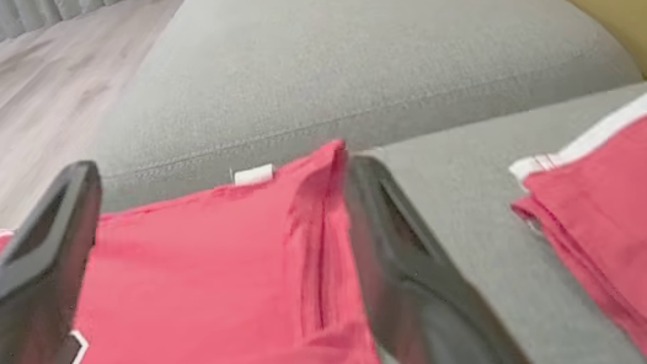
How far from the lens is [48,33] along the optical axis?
127.19 inches

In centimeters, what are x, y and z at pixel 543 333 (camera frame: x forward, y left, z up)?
(24.0, -7.7, -5.4)

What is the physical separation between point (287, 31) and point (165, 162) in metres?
0.235

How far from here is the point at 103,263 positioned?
0.343 meters

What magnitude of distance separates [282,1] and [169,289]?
603 mm

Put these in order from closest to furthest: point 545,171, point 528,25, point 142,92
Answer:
point 545,171 < point 528,25 < point 142,92

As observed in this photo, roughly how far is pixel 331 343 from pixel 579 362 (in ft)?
0.272

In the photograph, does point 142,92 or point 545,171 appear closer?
point 545,171

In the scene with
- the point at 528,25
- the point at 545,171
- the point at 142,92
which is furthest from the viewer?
the point at 142,92

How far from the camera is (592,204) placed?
259 mm

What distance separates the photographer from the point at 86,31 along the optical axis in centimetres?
296.6

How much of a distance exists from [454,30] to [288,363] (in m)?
0.449

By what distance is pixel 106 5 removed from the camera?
3505mm

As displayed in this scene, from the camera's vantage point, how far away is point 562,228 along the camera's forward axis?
10.05 inches

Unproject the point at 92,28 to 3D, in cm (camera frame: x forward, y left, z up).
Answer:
(298.8, 120.7, 80.5)

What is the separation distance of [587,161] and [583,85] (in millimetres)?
295

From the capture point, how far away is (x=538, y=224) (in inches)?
10.88

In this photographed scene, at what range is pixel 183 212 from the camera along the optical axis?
15.23 inches

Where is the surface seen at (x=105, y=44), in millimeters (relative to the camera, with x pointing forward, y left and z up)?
(2586, 983, 620)

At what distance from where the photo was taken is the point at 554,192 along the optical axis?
10.64 inches

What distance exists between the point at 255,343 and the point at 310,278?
0.137ft

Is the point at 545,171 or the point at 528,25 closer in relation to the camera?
the point at 545,171
